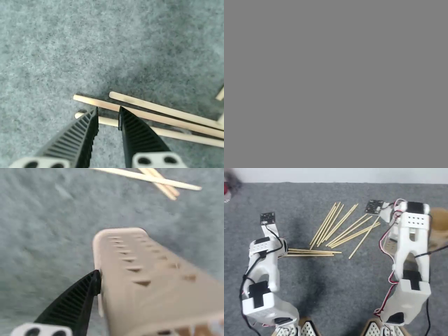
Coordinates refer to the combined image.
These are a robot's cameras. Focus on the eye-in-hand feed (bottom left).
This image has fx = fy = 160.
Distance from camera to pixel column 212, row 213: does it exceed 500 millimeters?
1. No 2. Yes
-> 1
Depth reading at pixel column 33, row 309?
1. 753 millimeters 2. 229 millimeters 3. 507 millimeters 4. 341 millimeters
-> 2
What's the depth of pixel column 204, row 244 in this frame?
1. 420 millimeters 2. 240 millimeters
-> 2
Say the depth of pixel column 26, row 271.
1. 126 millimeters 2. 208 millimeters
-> 2
